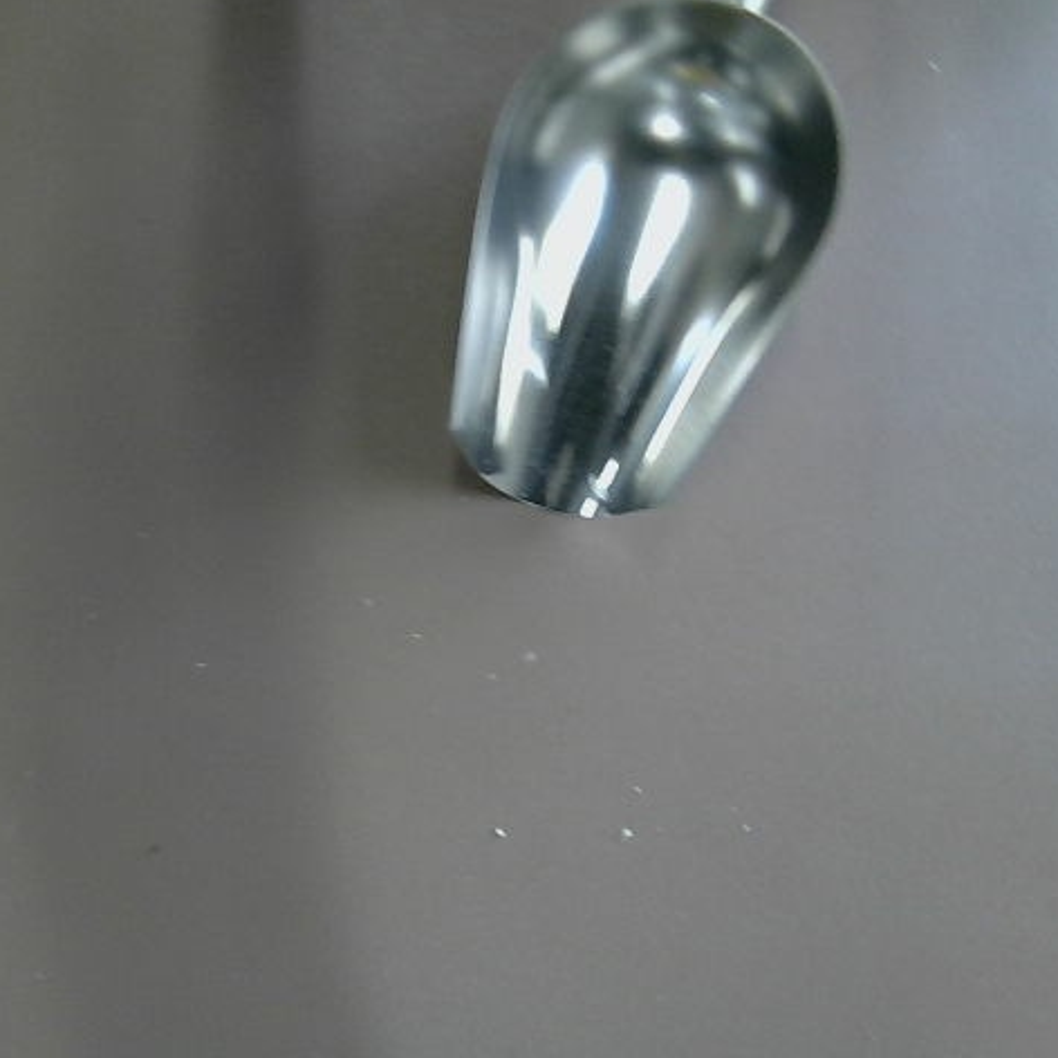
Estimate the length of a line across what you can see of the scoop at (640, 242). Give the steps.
True size ~ 9.5 cm
Endpoints: (477, 207), (800, 276)
Size in pixels = sqrt((800 - 477)**2 + (276 - 207)**2) = 330 px
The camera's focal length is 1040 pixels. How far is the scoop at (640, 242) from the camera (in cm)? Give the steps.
Depth = focal length * true size / size in pixels = 1040 * 9.5 / 330 = 29.9 cm
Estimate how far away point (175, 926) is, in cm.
31.9
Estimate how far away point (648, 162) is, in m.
0.305
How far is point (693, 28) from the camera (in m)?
0.290
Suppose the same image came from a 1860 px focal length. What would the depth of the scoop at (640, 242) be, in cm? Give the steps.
Depth = focal length * true size / size in pixels = 1860 * 9.5 / 330 = 53.5 cm
